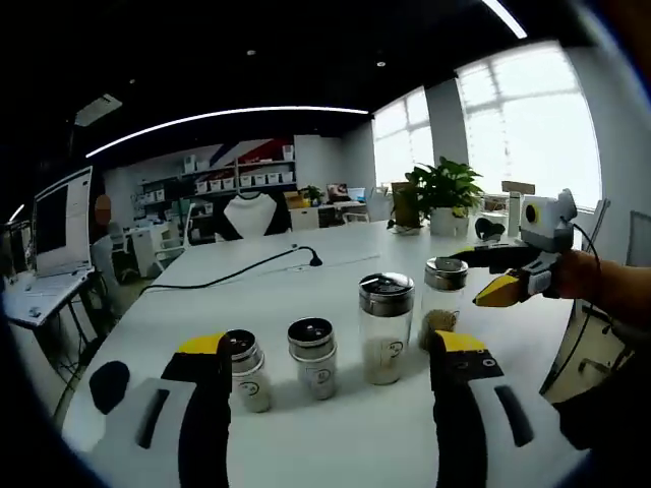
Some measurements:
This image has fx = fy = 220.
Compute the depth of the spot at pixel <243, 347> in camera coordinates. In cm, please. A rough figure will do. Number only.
16
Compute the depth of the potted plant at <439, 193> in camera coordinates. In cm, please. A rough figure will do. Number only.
87
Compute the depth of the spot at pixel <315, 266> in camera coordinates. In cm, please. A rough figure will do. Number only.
62
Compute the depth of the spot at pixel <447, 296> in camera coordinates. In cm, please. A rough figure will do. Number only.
21
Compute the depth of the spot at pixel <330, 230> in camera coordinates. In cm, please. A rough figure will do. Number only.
120
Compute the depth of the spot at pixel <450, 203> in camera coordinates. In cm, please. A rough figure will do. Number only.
85
